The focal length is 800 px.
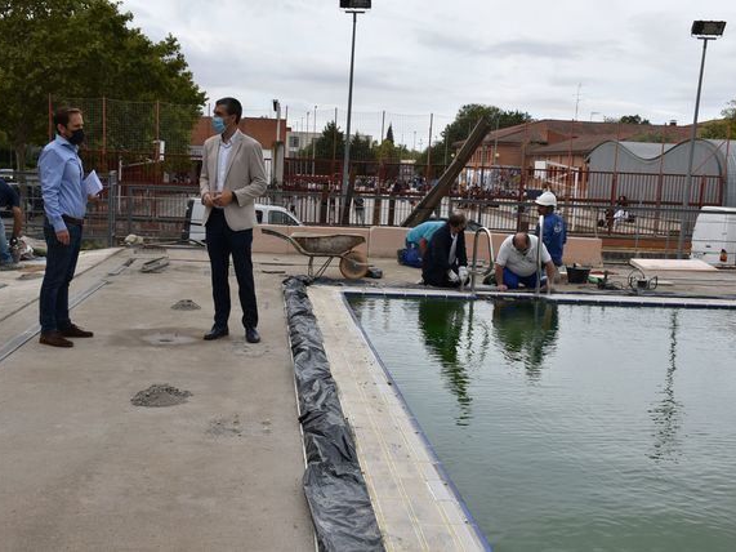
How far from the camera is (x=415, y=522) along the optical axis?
339cm

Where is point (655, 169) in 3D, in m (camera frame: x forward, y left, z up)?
(37.74, -13.51, 5.00)

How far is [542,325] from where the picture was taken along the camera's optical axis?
939 centimetres

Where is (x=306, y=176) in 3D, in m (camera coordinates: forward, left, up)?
(26.44, 2.05, 3.31)

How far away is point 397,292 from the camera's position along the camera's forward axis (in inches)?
428

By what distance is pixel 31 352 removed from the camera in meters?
5.73

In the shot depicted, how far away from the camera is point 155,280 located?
990cm

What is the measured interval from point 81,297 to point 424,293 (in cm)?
459

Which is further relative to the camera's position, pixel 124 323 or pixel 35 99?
pixel 35 99

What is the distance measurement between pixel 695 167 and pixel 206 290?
96.2ft

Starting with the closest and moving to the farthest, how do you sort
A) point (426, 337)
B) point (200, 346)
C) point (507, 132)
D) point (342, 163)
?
point (200, 346) → point (426, 337) → point (342, 163) → point (507, 132)

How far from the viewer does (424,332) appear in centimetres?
878

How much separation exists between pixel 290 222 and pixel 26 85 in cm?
2157

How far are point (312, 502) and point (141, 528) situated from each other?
704 millimetres

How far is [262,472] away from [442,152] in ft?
175

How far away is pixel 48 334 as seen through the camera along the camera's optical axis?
232 inches

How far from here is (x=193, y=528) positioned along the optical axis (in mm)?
3130

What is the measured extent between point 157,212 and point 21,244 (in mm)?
4710

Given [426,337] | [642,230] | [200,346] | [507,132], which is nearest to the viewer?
[200,346]

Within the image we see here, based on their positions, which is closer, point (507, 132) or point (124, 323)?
point (124, 323)

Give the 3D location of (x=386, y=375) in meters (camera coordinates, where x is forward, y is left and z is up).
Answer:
(6.04, -0.14, -0.76)

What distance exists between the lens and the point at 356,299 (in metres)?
10.6
